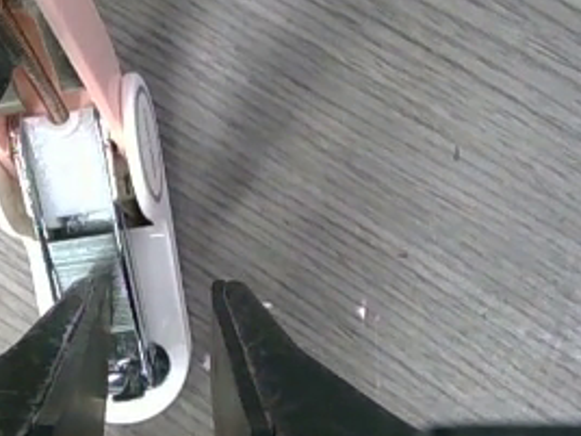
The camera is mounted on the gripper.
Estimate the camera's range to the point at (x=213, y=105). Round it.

Approximately 6 inches

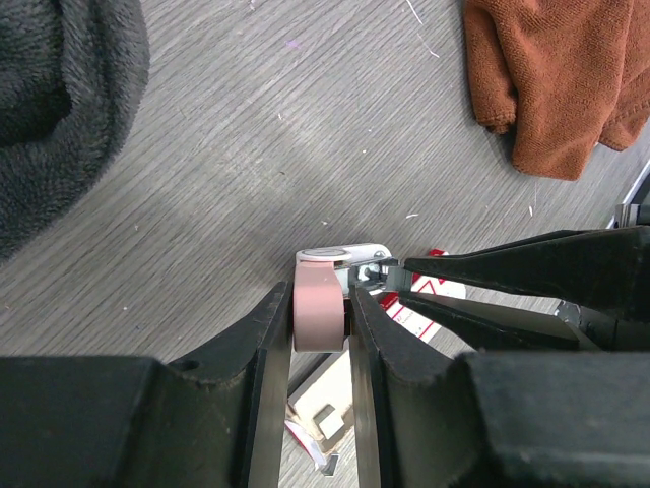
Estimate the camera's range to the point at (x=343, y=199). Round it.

Approximately 8 inches

